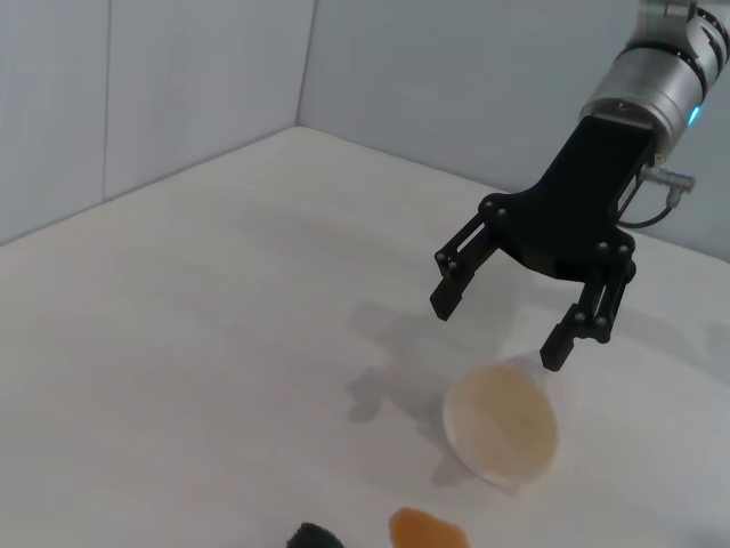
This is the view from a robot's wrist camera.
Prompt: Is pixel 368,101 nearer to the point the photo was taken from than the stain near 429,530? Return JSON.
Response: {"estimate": false}

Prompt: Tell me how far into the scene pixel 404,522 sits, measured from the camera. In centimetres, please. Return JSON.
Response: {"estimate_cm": 37.3}

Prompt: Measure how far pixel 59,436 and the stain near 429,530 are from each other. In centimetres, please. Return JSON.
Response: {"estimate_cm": 20.3}

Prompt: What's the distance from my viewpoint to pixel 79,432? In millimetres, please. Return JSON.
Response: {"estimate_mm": 380}

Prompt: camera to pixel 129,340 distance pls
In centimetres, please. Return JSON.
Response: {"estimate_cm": 45.9}

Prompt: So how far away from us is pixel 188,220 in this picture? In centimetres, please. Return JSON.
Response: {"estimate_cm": 62.8}

